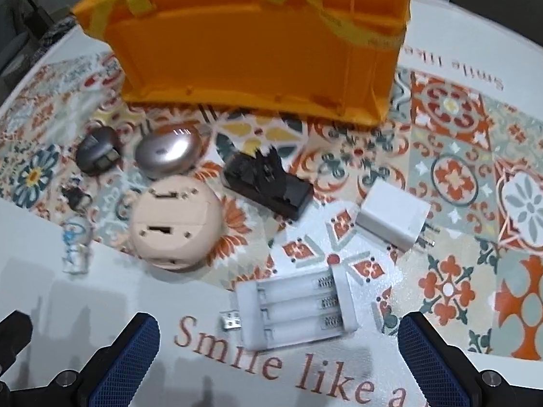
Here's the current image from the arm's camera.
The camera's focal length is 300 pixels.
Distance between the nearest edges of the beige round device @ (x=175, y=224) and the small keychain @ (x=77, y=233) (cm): 7
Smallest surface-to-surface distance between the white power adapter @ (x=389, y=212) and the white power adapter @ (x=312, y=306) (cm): 3
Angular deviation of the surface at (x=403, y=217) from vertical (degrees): 87
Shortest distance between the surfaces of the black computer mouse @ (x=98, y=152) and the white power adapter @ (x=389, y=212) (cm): 22
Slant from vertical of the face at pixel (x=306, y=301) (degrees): 86
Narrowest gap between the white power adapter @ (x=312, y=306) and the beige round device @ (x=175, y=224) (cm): 3
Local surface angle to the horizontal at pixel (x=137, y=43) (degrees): 79
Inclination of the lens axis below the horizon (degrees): 62
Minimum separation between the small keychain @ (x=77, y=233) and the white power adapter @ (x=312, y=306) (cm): 13
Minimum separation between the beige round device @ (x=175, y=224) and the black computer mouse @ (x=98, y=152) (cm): 8
